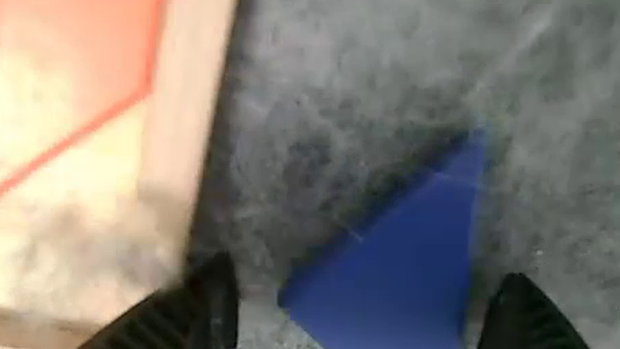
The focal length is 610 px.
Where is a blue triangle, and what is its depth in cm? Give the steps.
Pixel: (398, 303)
Opposite edges: (296, 268), (467, 292)
Apparent size = sqrt((467 - 296)^2 + (292 - 268)^2) = 173 px
Real size ≈ 3.3 cm
Distance = focal length * real size / apparent size = 610 * 3.3 / 173 = 11.6 cm
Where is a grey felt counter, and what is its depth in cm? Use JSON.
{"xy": [541, 15], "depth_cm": 10.3}
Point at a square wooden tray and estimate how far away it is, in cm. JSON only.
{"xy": [207, 42], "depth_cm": 9.7}
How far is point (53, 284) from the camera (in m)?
0.117
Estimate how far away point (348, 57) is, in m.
0.106
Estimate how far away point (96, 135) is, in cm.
10.3
